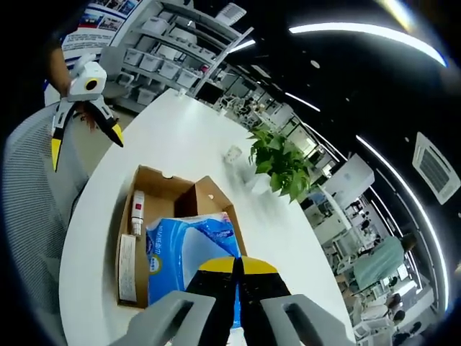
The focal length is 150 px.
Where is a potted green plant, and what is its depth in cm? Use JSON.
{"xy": [276, 156], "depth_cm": 61.5}
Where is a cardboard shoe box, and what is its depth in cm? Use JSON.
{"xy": [173, 197], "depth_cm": 39.3}
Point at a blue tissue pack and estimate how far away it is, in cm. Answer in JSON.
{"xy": [180, 244], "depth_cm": 11.7}
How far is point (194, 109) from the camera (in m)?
1.118
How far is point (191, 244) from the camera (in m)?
0.123
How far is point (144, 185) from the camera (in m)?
0.329
